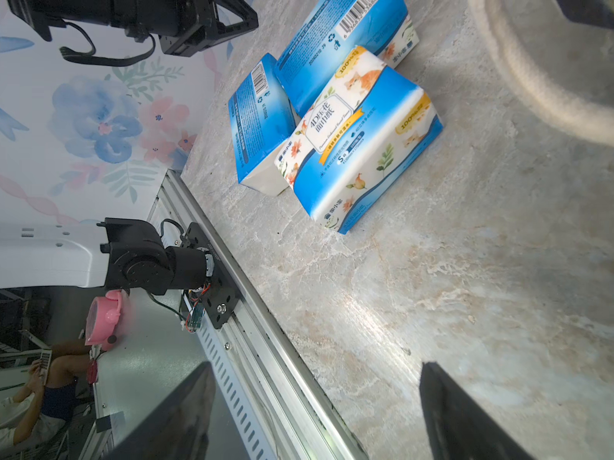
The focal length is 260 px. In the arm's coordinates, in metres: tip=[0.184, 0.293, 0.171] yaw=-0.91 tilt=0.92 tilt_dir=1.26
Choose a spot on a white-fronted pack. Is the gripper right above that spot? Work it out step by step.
White-fronted pack: at (360, 131)
Going straight down, the gripper lands at: (436, 335)
Error right in the picture: about -0.028 m
Error up in the picture: about 0.158 m
Picture right, in the arm's axes = (cos(yaw), sin(yaw)) = (cos(-0.91), sin(-0.91)) = (0.614, -0.790)
Picture up, in the arm's axes = (-sin(yaw), cos(yaw)) = (0.790, 0.614)
Move = error right * picture right + error up * picture up = -0.028 * (0.614, -0.790) + 0.158 * (0.790, 0.614) = (0.108, 0.119) m
Target = tip + move = (0.184, 0.293) + (0.108, 0.119) = (0.292, 0.412) m
Distance to move = sqrt(0.108^2 + 0.119^2) = 0.161 m
Lined up (within 0.02 m)? 0.161 >= 0.02, so no
